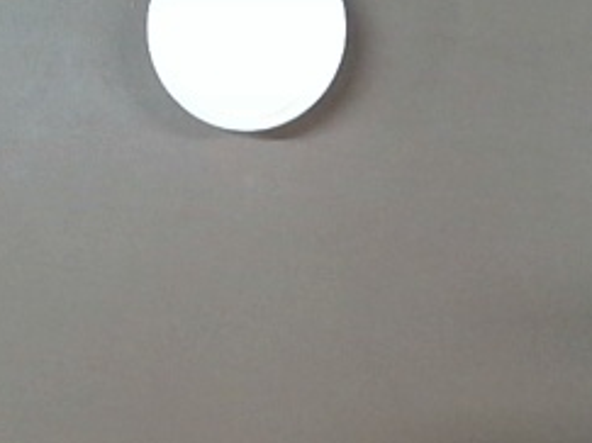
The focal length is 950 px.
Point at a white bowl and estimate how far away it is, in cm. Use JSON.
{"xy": [244, 20], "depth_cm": 60.2}
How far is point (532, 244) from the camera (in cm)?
62.3
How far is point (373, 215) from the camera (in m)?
0.626
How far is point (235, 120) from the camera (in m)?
0.605
